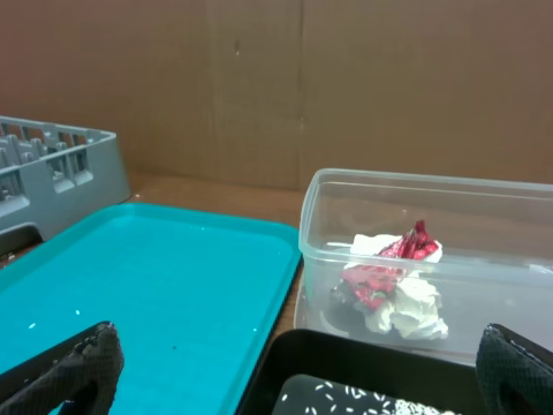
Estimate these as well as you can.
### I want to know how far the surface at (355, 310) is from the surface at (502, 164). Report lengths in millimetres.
379

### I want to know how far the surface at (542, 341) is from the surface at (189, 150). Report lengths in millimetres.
579

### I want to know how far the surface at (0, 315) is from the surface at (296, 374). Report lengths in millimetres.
288

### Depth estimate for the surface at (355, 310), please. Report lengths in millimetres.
311

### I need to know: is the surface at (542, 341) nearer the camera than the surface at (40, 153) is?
yes

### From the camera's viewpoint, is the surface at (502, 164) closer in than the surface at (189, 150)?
yes

